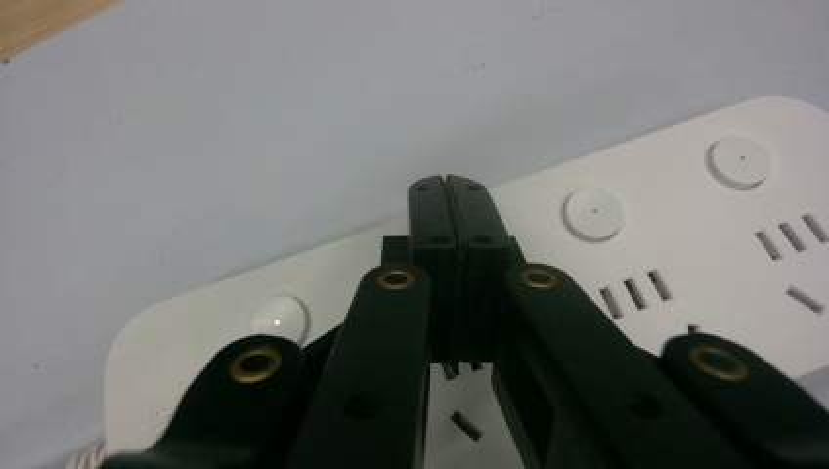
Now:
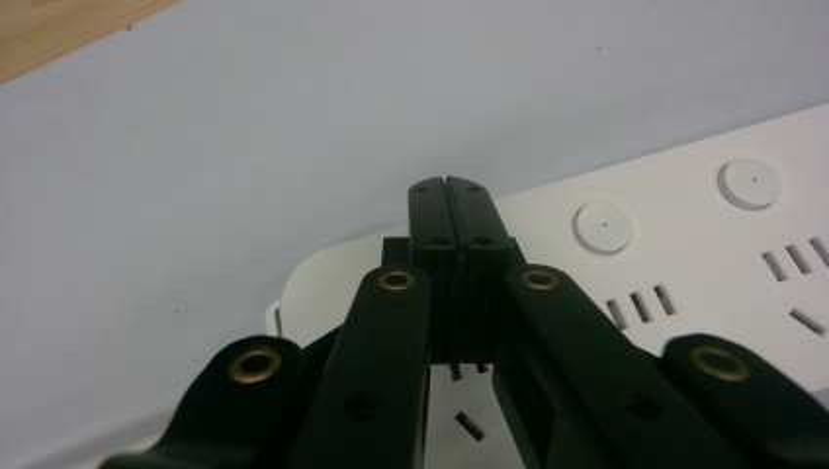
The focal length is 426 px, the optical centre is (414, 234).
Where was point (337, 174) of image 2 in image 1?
[211, 210]
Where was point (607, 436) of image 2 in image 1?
on the gripper
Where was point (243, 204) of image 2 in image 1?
[114, 246]
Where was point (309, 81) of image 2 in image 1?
[190, 111]
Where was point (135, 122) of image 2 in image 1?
[8, 161]
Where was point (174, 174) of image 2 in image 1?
[45, 217]
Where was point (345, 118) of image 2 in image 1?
[223, 149]
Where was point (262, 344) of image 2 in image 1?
on the gripper
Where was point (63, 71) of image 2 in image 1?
out of view
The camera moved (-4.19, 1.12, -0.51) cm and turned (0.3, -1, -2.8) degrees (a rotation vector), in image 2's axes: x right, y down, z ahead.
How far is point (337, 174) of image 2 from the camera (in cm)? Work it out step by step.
Match in image 1: (211, 210)
Lens distortion: small
Corrected for the turn = (211, 210) rotated by (-0.3, 1, 2.8) degrees = (221, 203)
Shift in x = 221 - 337 = -116 px
Pixels from centre = 221 - 414 = -193 px
Depth = (focal length * move right - pixels from centre * move ahead) / shift = (426 * (-4.19) - (-193) * (-0.51)) / (-116) = (-1784.94 - 98.43) / (-116) = -1883.37 / (-116) = 16.2 cm
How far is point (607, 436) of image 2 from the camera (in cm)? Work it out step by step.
Match in image 1: it moves with the camera, so can't triangulate
Depth ≈ 4.6 cm
